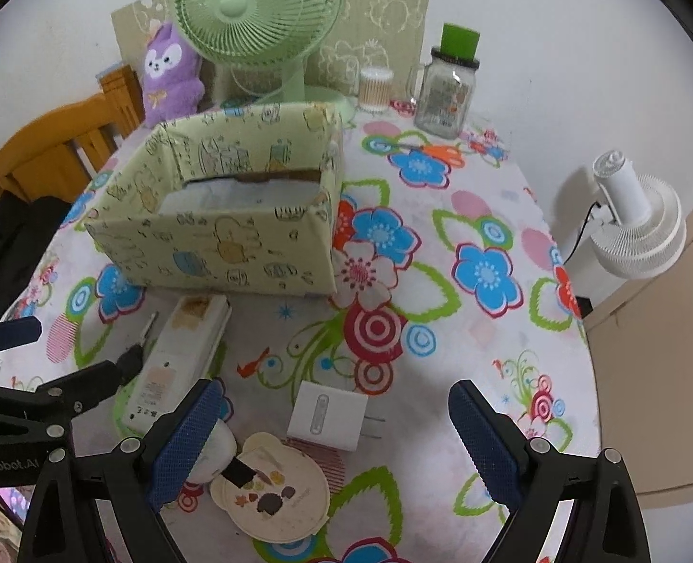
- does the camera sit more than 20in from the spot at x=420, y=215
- no
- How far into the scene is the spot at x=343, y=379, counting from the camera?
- around 8.3in
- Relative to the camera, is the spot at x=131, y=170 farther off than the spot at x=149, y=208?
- no
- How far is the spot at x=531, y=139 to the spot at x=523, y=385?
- around 22.5in
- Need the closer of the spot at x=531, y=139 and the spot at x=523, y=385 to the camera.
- the spot at x=523, y=385
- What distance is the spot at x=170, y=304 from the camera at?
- around 9.2in
